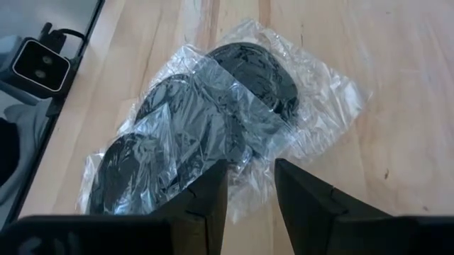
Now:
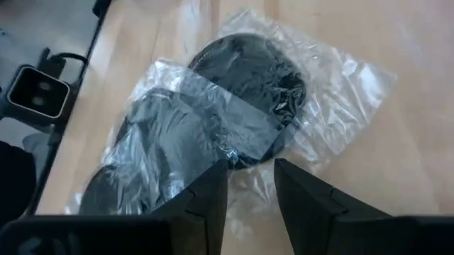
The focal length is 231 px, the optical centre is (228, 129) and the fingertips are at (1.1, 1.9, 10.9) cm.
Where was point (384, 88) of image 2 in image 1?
[362, 102]
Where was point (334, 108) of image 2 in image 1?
[321, 115]
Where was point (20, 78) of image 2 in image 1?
[24, 50]
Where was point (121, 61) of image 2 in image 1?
[122, 44]
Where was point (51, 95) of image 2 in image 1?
[52, 69]
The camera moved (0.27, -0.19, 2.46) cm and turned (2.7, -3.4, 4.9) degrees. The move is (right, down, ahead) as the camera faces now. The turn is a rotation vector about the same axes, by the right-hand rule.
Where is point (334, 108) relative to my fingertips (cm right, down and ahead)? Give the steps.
Match in image 1: (321, 115)
Lens distortion: small
With the camera's turn undone = (321, 115) rotated by (-2.7, 3.4, -4.9) degrees = (336, 117)
Shift in y = 117 - 108 = 9 px, too small to triangulate
Depth by eye ≈ 11.1 cm
Right of the camera = (x - centre x) · depth / focal length = (334 - 228) · 11.1 / 231 = 5.1 cm
Down from the camera = (y - centre y) · depth / focal length = (108 - 129) · 11.1 / 231 = -1.0 cm
Offset = (right, down, depth) - fingertips = (5.1, -1.0, 11.1) - (1.1, 1.9, 10.9) = (4.0, -2.9, 0.2) cm
Between the fingers? no
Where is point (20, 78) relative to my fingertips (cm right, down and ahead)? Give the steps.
Match in image 1: (24, 50)
Lens distortion: small
With the camera's turn undone = (24, 50) rotated by (-2.7, 3.4, -4.9) degrees = (44, 81)
Shift in x = 44 - 20 = 24 px
Pixels from centre = 44 - 228 = -184 px
Depth = (focal length · move right - pixels from centre · move ahead) / shift = (231 · 0.27 - (-184) · 2.46) / 24 = (62.37 - (-452.64)) / 24 = 515.01 / 24 = 21.5 cm
Right of the camera ≈ -19.7 cm
Down from the camera ≈ -4.8 cm
Offset = (right, down, depth) - fingertips = (-19.7, -4.8, 21.5) - (1.1, 1.9, 10.9) = (-20.8, -6.7, 10.6) cm
Between the fingers? no
